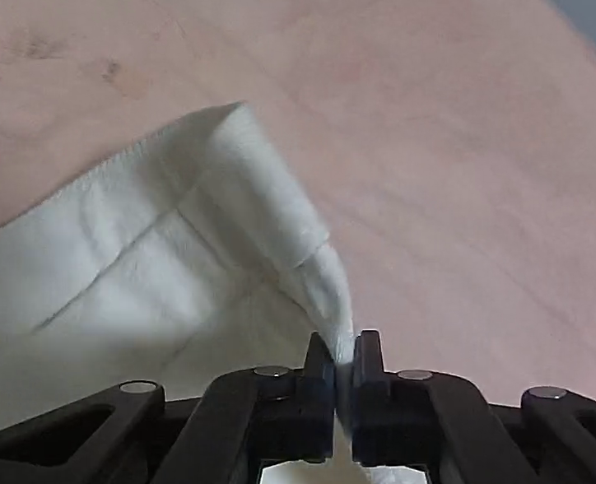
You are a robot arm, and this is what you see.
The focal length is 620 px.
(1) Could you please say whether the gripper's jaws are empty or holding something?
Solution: Holding something
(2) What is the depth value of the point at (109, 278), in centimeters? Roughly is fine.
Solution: It's roughly 17 cm from the lens.
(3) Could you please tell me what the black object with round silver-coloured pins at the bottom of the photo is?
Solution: It is a robotic or hand-held gripper with two jaws.
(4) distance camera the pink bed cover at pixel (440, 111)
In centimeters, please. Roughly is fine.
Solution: 31 cm.
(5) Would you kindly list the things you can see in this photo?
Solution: I can see a white cloth, a black gripper and a pinkish surface that looks like fabric.
